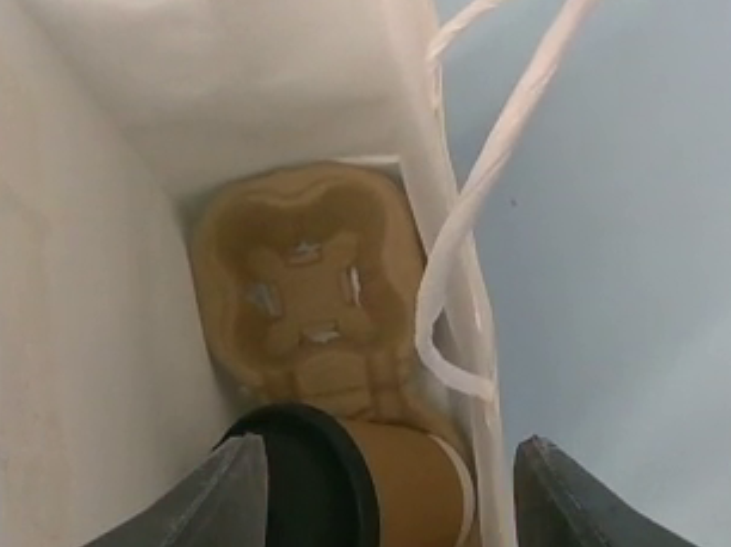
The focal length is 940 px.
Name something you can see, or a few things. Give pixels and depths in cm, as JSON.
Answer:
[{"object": "bag", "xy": [99, 175], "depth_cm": 32.0}]

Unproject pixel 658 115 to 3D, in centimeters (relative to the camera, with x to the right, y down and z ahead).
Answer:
(15.6, -8.5, 50.4)

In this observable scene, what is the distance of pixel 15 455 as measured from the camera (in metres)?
0.220

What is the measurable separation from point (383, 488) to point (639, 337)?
18.7 cm

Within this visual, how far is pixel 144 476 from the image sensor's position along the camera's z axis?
12.06 inches

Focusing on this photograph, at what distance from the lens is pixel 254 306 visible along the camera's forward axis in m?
0.454

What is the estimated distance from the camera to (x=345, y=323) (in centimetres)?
45.9

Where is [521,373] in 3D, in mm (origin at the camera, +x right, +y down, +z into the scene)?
(78, 49, 469)

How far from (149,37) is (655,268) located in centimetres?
29.3

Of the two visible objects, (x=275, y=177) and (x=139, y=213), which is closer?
(x=139, y=213)

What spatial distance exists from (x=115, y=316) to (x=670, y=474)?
0.923 ft

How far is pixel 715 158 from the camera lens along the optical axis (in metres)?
0.495

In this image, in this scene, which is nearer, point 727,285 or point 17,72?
point 17,72

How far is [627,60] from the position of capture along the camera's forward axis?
1.688 feet

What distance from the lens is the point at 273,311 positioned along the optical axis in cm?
46.1

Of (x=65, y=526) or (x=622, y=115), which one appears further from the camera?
(x=622, y=115)

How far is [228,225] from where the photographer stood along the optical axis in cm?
43.7

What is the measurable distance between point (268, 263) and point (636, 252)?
189 millimetres
